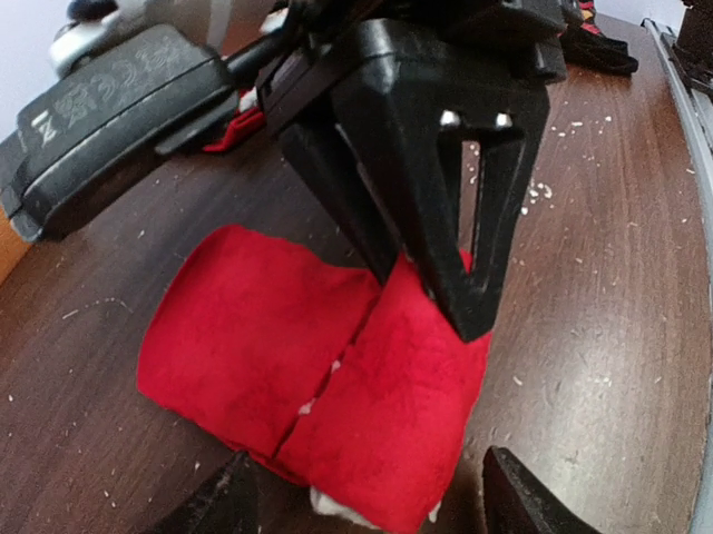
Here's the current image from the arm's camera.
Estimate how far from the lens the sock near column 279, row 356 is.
Approx. 5 in

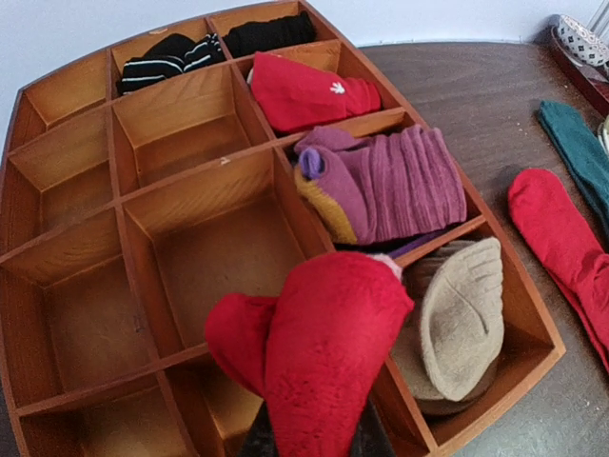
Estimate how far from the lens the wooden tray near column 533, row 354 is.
Approx. 5 in

